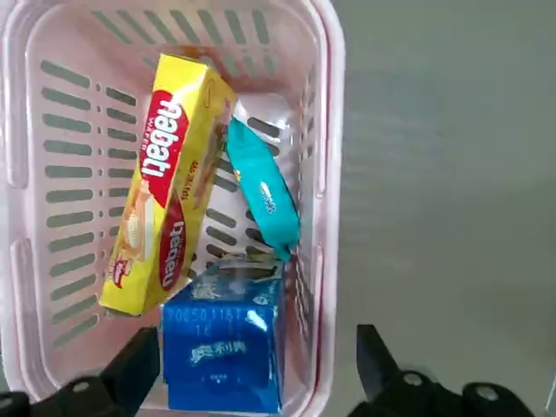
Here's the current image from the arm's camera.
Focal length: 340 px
Operator: A robot must reject the incorrect claim about distance to the camera. Which does it reject: the slim teal packet at pixel 255,168 is nearer or the blue packet at pixel 224,321 is nearer?
Robot: The slim teal packet is nearer.
Operator: Judging sizes from this photo as if everything were the same distance away, would you overestimate or underestimate the size of the slim teal packet at pixel 255,168 relative to the blue packet at pixel 224,321?
Robot: Underestimate.
Operator: Does the yellow snack come before or after the image centre in a left-to-right scan?
Robot: Before.
Operator: If this photo were printed on thin paper and viewed from the back against a light, which side would the yellow snack be on, right or left?
Robot: Right.
Operator: If fog creeps into the image from the bottom edge, which of the slim teal packet at pixel 255,168 or the yellow snack is swallowed first?
Robot: The slim teal packet.
